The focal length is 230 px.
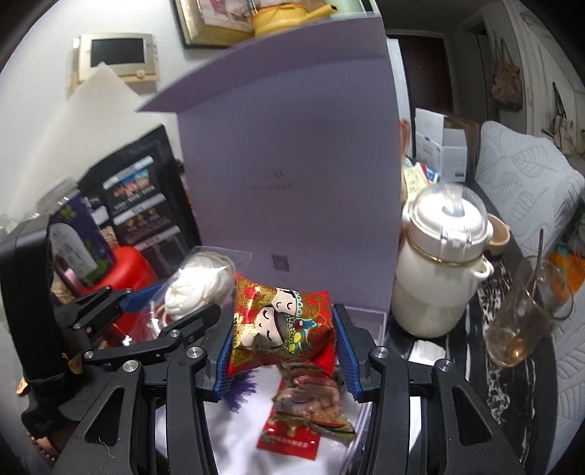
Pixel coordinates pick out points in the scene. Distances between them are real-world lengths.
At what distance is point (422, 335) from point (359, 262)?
0.120 metres

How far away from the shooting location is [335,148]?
15.1 cm

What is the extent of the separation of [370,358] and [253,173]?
17.0 cm

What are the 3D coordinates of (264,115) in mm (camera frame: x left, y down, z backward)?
(19, -109, -159)

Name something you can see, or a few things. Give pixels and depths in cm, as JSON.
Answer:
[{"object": "red pouch", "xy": [281, 325], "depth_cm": 9.3}]

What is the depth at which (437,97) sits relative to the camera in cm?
218.9

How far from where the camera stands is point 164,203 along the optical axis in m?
0.252

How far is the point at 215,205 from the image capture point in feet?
0.742

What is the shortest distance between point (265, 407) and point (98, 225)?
0.314 m

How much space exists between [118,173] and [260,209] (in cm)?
20.9

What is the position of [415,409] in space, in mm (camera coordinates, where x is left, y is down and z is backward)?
(-117, 147, -143)

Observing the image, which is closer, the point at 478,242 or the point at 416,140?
the point at 478,242

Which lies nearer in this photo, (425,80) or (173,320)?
(173,320)

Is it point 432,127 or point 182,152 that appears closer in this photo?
point 182,152

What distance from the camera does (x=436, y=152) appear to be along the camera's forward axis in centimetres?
46.8

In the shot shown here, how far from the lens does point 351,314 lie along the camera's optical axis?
215 mm

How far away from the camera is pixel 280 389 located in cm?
20.3

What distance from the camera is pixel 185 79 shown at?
0.407 feet
